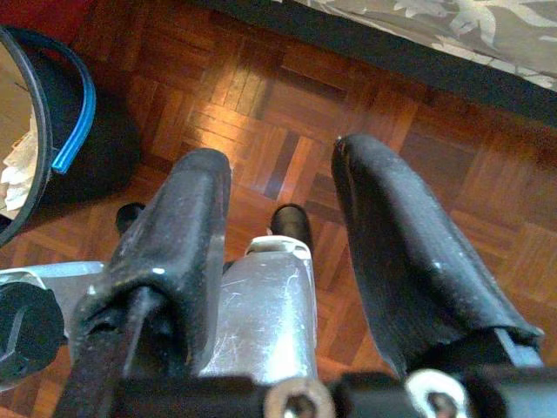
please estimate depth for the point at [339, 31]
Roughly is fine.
Approx. 20 inches
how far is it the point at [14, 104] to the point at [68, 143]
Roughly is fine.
Approx. 8 inches
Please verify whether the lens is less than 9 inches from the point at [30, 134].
No
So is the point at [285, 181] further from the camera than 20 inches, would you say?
Yes
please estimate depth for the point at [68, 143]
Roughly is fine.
Approx. 15 inches
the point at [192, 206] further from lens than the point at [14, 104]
No
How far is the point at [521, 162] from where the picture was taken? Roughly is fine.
Approx. 24 inches
